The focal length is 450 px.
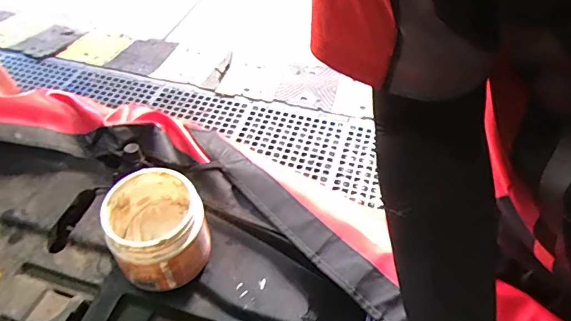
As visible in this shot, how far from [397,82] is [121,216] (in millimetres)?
332

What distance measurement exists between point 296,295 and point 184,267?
0.394ft

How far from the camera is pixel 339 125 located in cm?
170.2

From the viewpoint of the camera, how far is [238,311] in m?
0.459

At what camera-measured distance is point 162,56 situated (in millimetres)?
2076

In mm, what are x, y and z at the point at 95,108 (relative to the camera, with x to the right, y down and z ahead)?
(-257, -71, 603)

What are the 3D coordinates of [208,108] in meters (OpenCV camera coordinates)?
(-0.313, -0.213, 1.812)

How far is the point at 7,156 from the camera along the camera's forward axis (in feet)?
1.871

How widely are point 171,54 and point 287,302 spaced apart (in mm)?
1838

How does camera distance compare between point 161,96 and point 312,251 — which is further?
point 161,96

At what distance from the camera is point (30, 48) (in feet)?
6.733

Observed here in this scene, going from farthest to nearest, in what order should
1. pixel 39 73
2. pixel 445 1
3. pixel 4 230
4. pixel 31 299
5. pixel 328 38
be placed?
pixel 39 73, pixel 4 230, pixel 31 299, pixel 328 38, pixel 445 1

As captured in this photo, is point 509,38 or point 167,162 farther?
point 167,162

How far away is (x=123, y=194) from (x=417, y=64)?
325 millimetres

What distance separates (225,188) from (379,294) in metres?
0.217

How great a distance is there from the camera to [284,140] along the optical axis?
5.272 ft

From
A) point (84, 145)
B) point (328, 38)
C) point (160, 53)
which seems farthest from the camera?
point (160, 53)

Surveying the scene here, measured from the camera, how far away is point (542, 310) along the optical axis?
0.403 m

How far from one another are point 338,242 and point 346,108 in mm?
1348

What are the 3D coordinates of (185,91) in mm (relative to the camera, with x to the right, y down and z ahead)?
(-416, -286, 1860)

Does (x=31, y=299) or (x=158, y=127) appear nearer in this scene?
(x=31, y=299)

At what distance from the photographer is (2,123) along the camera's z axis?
1.946 feet

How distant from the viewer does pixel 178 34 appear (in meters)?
2.214
